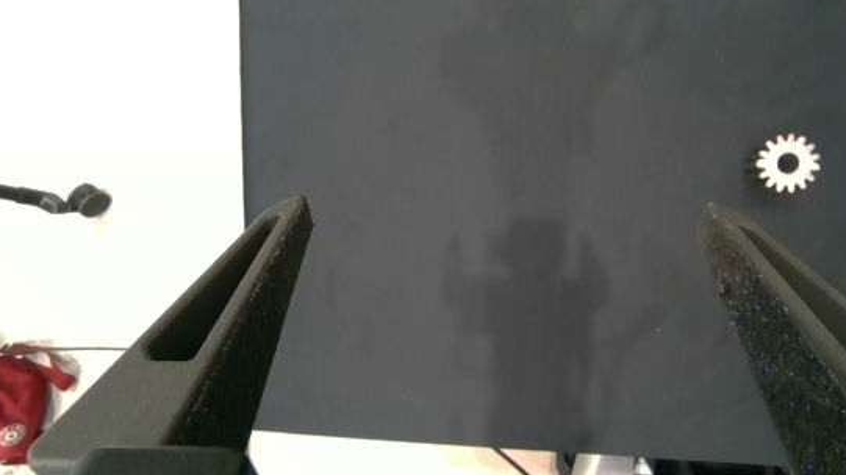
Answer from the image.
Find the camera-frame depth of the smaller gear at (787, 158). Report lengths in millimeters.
370
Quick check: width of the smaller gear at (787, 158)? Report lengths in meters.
0.038
